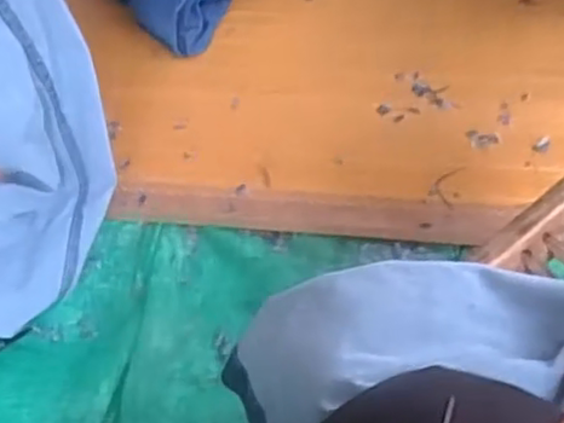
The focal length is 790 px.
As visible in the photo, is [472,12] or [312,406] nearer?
[312,406]

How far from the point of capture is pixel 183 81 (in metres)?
1.046

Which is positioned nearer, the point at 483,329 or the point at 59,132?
the point at 483,329

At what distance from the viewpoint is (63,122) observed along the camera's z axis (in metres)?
0.820

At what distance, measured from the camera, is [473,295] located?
1.591ft

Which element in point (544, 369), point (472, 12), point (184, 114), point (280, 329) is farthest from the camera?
point (472, 12)

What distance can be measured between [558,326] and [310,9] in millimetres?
769

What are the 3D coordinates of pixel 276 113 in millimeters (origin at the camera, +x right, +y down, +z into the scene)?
(-8, -126, 1004)

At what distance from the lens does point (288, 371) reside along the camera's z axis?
0.496 metres

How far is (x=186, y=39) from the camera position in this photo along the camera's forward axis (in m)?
1.060

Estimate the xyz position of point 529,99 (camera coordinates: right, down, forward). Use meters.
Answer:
(0.311, -0.142, 1.016)

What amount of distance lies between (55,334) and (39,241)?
0.327ft

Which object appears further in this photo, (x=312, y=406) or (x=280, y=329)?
(x=280, y=329)

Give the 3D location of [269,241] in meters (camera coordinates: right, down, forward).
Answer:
(-0.015, 0.033, 0.888)

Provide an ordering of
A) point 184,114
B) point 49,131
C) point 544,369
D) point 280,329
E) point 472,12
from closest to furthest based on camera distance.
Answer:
point 544,369, point 280,329, point 49,131, point 184,114, point 472,12

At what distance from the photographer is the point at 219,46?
1.084 metres

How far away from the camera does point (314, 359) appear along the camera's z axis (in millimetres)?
475

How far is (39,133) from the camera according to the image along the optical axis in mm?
774

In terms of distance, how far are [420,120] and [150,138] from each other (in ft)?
1.113

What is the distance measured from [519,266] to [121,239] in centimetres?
50.3

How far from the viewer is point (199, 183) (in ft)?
3.074

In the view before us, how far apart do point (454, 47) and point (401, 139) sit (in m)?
0.199

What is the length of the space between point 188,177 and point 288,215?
0.135 m
